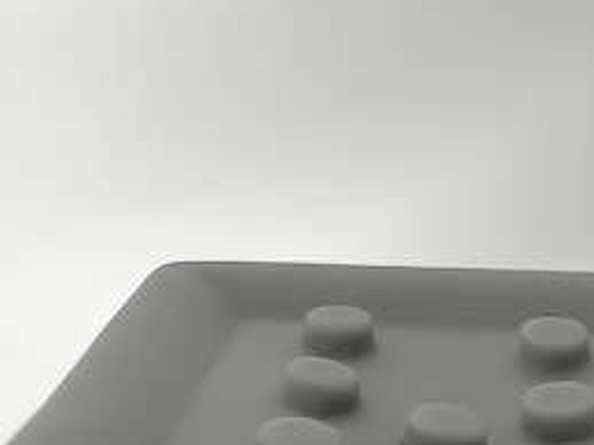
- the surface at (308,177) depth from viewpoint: 8.6 inches
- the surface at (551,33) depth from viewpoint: 8.2 inches
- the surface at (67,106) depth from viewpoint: 8.8 inches
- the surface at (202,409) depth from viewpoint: 3.4 inches
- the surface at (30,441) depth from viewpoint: 3.1 inches
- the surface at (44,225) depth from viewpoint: 9.0 inches
